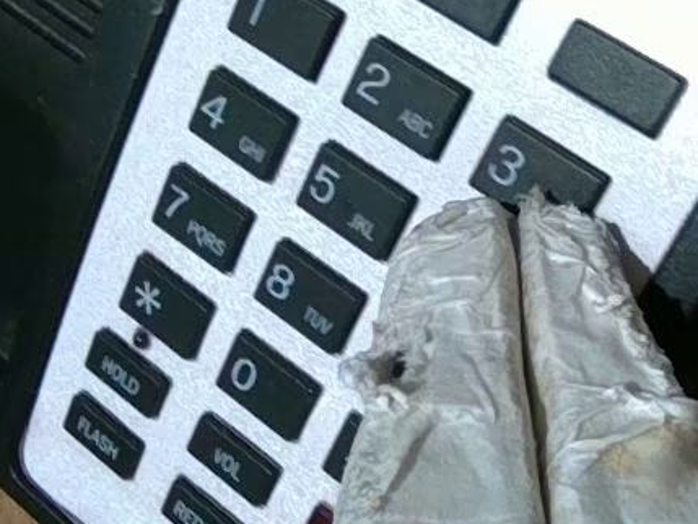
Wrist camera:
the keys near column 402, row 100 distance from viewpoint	12.9 cm.
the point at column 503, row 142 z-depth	12.4 cm.
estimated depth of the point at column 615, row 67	11.6 cm.
